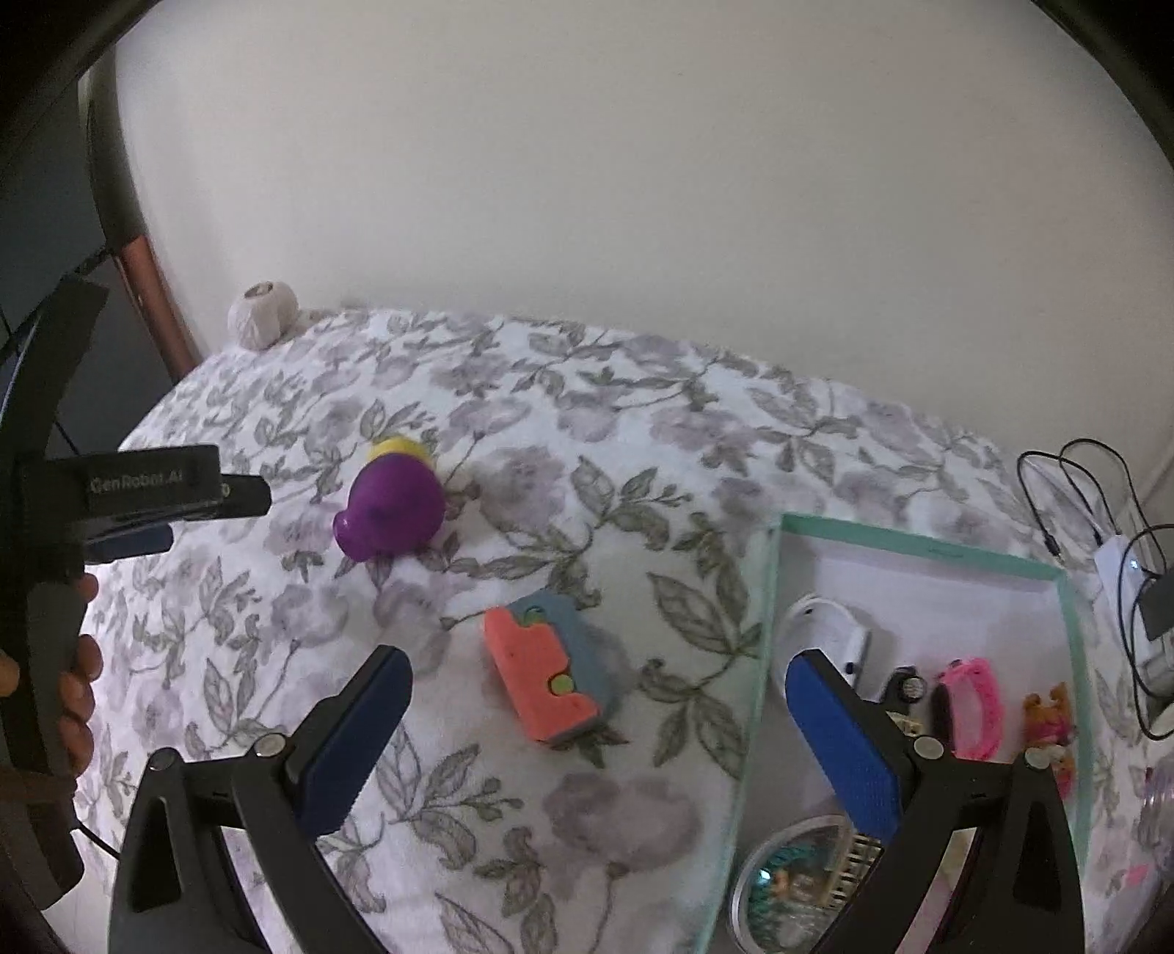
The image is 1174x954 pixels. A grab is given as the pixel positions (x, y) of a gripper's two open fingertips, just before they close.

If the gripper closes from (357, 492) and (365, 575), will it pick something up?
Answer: Yes

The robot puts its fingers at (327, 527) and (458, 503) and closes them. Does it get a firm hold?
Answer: Yes

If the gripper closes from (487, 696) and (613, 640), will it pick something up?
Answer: Yes

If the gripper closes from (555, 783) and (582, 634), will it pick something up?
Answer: No

